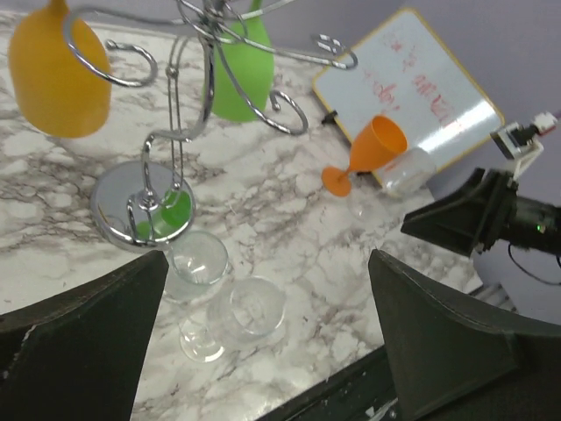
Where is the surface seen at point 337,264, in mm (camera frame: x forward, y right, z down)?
(638, 101, 92)

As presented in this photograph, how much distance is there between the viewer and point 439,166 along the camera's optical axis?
733mm

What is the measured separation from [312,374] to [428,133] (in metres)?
0.546

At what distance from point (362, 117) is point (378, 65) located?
124mm

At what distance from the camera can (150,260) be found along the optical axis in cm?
13.2

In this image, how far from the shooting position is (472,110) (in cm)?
71.8

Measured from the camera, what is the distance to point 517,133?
0.387 meters

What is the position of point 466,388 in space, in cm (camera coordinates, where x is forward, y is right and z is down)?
(7.2, 3.9, 3.7)

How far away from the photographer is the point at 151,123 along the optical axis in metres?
0.583

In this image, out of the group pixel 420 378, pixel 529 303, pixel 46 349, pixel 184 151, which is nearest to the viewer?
pixel 46 349

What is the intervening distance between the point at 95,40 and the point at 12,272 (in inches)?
11.35

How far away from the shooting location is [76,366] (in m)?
0.085

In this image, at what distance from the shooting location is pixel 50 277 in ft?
1.352

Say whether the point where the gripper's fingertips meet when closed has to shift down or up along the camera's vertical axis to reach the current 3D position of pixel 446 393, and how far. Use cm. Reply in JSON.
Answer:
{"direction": "down", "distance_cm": 2.4}

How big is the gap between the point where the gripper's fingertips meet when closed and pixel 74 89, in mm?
246

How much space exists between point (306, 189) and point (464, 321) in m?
0.618

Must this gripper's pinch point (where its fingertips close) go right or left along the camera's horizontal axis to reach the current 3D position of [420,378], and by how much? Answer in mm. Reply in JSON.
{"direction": "right", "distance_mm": 46}

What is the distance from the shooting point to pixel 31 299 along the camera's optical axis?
394 mm

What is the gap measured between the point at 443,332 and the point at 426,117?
29.74 inches

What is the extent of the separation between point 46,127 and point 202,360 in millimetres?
325

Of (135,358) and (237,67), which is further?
(237,67)

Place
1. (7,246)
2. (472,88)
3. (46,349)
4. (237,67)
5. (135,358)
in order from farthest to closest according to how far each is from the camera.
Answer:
(472,88) → (7,246) → (237,67) → (135,358) → (46,349)

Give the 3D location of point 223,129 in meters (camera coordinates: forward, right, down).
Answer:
(0.654, -0.113, -0.163)

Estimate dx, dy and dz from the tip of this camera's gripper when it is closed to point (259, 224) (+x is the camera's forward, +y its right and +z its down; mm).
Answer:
(446, -34, -1)

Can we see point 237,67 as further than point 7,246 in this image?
No

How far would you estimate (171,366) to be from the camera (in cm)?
43.2

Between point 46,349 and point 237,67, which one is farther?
point 237,67
